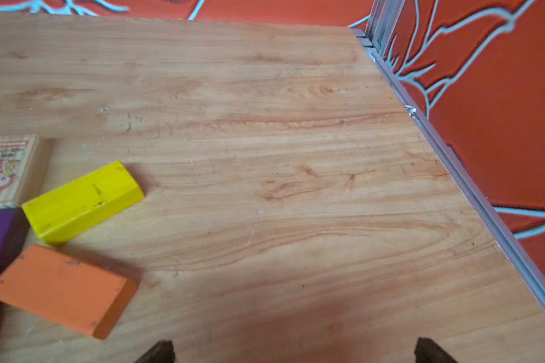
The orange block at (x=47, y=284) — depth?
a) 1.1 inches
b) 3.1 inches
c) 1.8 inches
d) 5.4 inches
d)

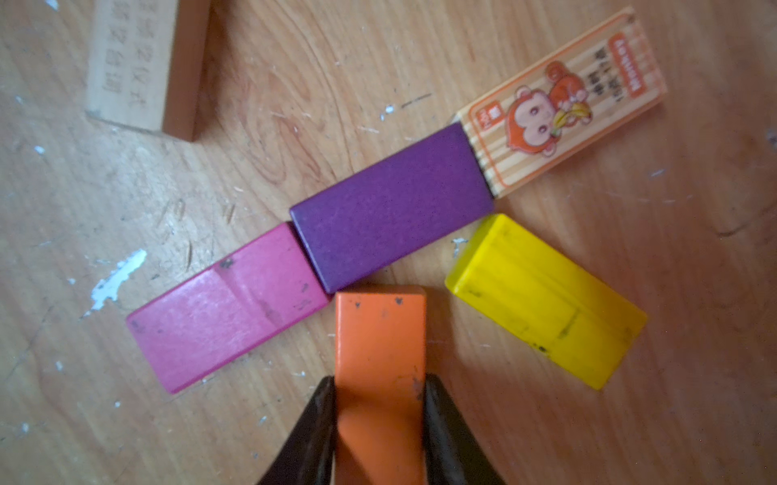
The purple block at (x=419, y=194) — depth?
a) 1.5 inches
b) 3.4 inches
b)

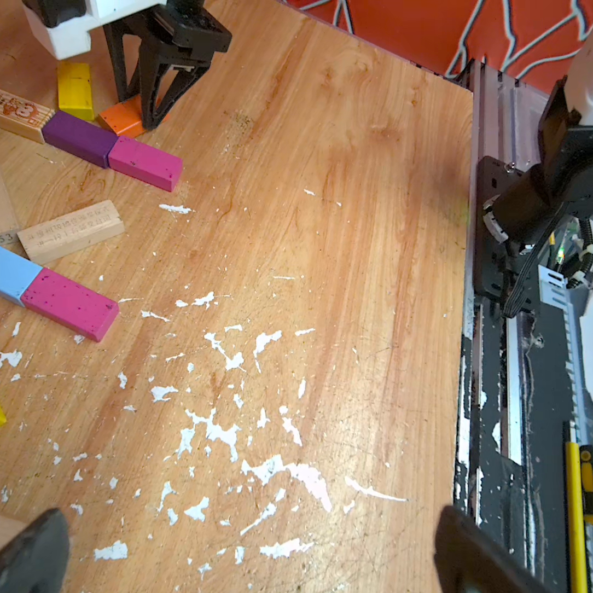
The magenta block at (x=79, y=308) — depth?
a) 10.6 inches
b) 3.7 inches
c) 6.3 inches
a)

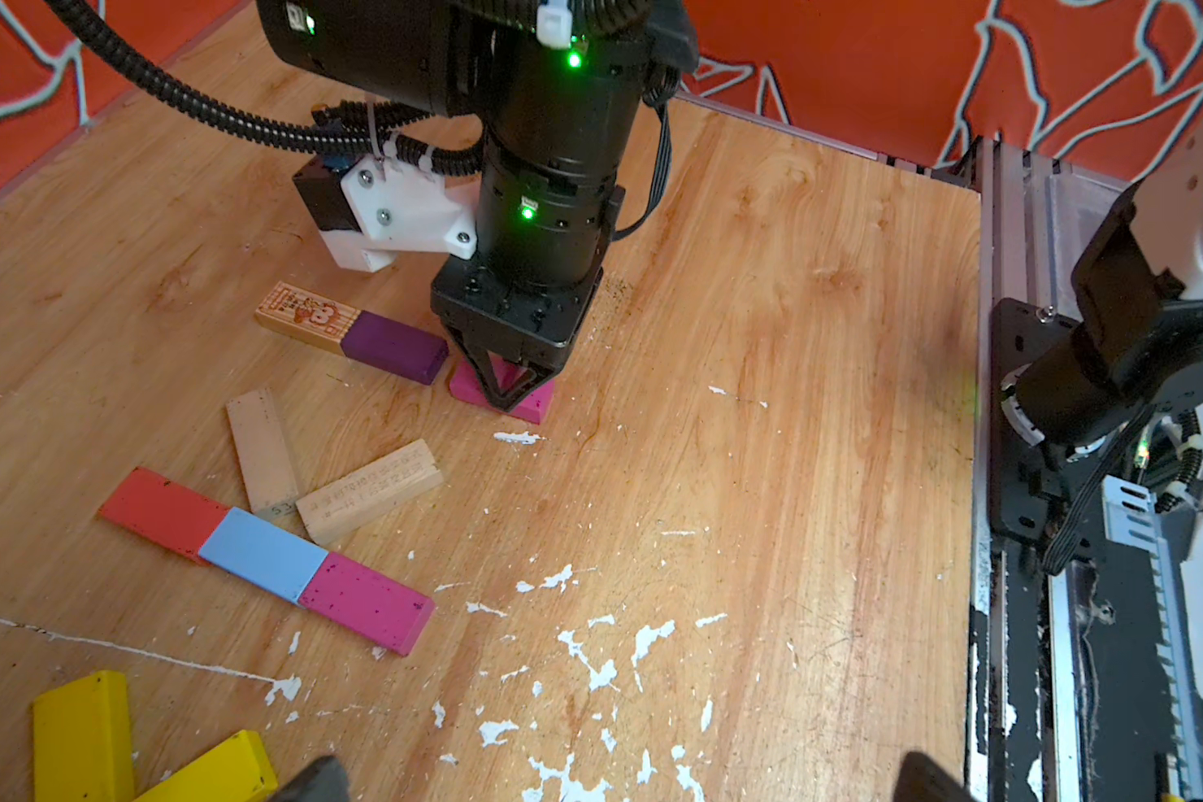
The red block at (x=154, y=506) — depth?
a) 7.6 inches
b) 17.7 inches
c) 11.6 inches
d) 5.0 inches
c)

